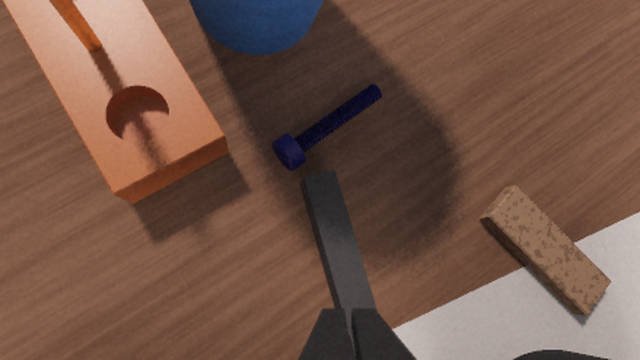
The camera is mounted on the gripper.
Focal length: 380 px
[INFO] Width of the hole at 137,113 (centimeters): 2.2 cm
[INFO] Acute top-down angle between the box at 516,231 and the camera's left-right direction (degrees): 44°
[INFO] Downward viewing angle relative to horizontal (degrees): 74°
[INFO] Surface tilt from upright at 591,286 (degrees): 90°
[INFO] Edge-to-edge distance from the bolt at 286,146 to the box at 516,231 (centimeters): 7.2 cm
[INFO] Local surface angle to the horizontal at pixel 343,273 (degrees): 0°
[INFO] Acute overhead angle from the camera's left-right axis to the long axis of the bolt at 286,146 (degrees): 38°
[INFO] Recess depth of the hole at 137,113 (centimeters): 0.9 cm
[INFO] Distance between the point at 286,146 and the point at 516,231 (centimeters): 11.1 cm
